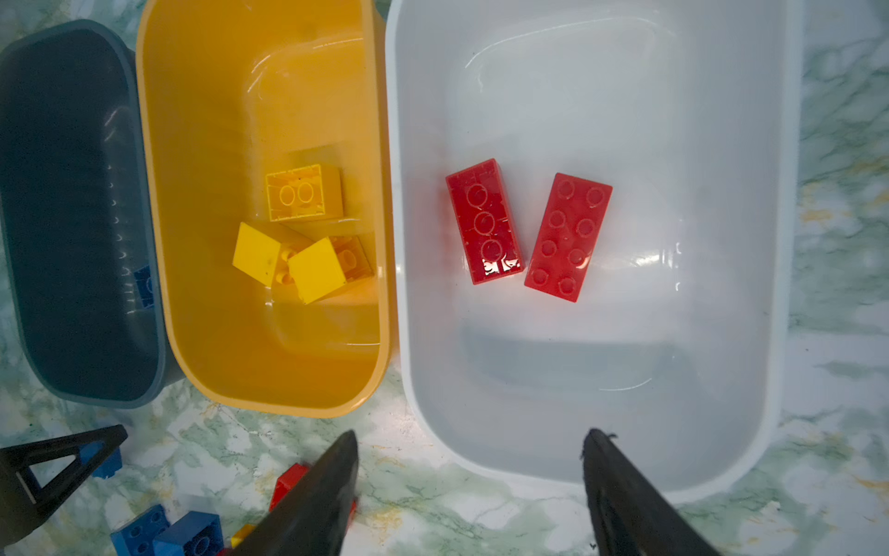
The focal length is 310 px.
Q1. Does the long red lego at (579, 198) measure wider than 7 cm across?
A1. nope

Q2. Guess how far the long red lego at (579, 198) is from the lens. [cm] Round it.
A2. 17

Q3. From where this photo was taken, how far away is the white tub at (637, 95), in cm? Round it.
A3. 18

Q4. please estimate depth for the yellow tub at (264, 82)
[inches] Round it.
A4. 9

